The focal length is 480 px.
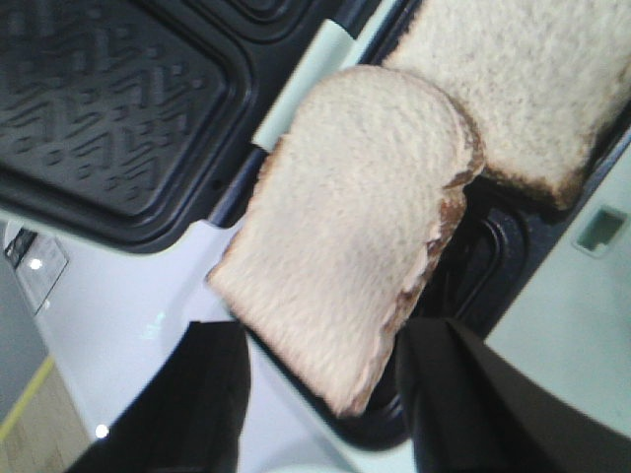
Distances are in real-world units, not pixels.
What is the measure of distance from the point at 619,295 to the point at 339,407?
112 mm

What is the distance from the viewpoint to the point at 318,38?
0.862ft

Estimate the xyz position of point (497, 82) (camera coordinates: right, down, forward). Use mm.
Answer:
(78, -60, 207)

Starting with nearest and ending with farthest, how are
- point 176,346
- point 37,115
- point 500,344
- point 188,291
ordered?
point 176,346 → point 500,344 → point 37,115 → point 188,291

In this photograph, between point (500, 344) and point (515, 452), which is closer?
point (515, 452)

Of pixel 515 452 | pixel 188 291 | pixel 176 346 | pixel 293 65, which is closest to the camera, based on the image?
pixel 515 452

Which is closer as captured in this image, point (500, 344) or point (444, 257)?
point (500, 344)

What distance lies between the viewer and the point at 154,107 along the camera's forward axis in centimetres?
23.3

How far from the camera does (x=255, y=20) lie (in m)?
0.241

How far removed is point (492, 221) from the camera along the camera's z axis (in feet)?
0.671

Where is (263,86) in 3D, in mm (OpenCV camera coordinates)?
(-26, -74, 258)

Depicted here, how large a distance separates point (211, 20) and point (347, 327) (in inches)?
6.04

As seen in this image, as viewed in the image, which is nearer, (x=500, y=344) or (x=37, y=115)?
(x=500, y=344)

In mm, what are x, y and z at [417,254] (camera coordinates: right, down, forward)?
(41, 12, 192)

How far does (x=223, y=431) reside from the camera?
0.086m

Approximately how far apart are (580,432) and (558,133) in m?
0.147

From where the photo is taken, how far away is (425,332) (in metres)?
0.101

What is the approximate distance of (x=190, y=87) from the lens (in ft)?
0.784

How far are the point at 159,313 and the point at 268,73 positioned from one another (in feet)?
0.737

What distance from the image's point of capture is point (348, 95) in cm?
22.0

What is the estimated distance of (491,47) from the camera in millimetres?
213

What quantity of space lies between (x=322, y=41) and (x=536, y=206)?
142 mm

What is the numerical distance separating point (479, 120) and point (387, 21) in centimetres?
9.4
